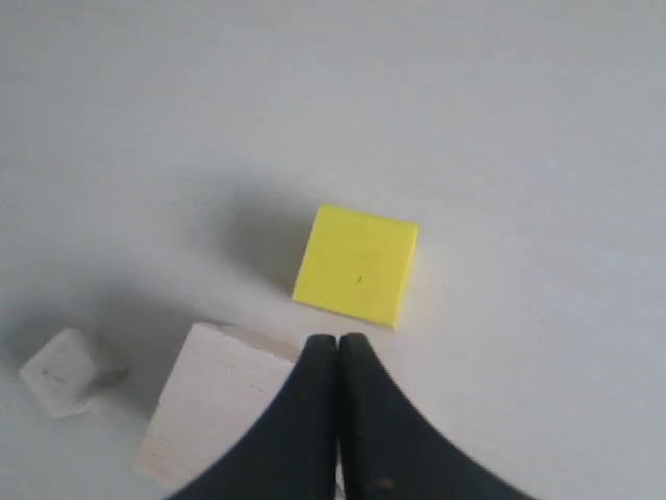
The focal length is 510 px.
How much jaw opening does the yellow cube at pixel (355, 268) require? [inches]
It's about 2.3in across.
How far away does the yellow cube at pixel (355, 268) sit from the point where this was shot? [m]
0.290m from the camera.
